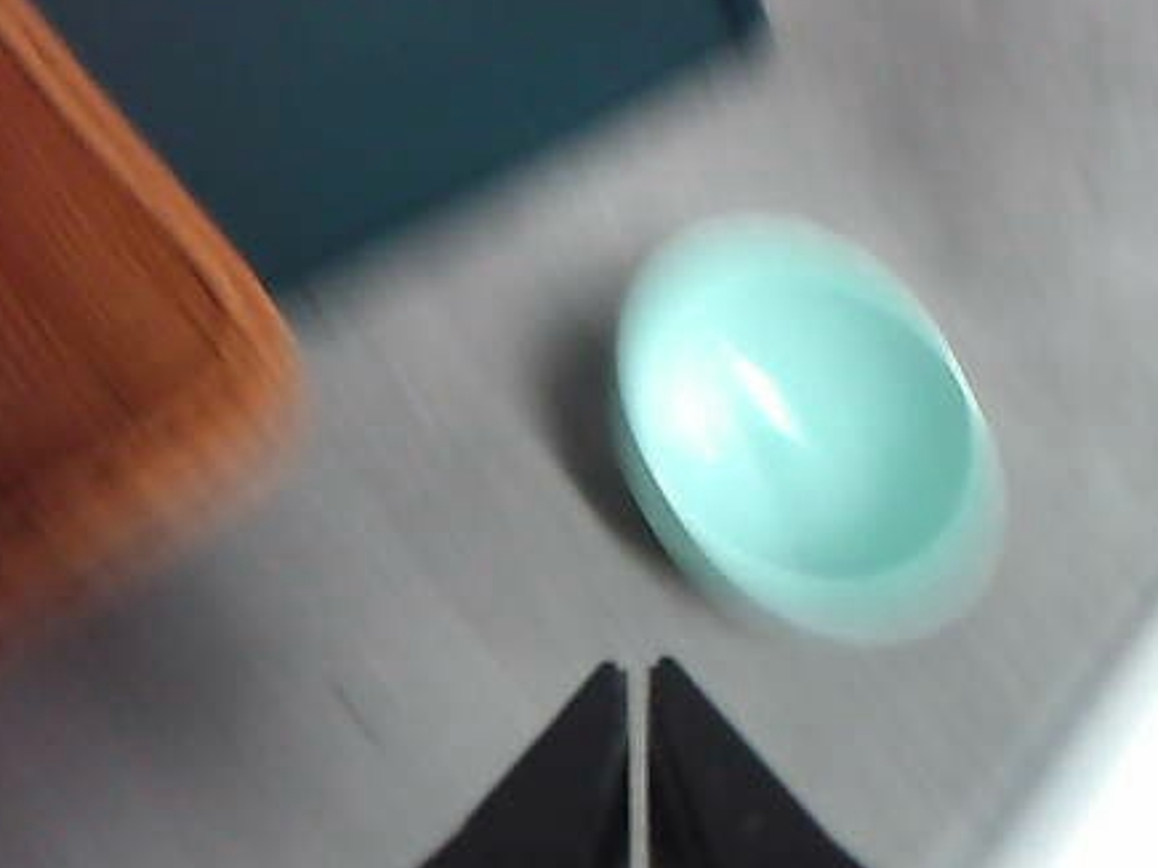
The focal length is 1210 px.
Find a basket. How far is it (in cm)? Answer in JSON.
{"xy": [9, 355], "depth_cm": 34.3}
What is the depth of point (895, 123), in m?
0.523
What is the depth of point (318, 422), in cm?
37.5
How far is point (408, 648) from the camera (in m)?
0.353
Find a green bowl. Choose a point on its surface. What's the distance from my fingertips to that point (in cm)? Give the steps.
Where the fingertips would meet: at (649, 696), depth ≈ 12.3 cm
Green bowl: at (813, 430), depth ≈ 42.9 cm
Ahead = object depth - fingertip depth = 42.9 - 12.3 = 30.6 cm
Right of the fingertips ≈ 6.1 cm
Down from the fingertips ≈ -2.1 cm
Straight-line distance = √(ahead² + right² + down²) = √(30.6² + 6.1² + (-2.1)²) = 31.3 cm
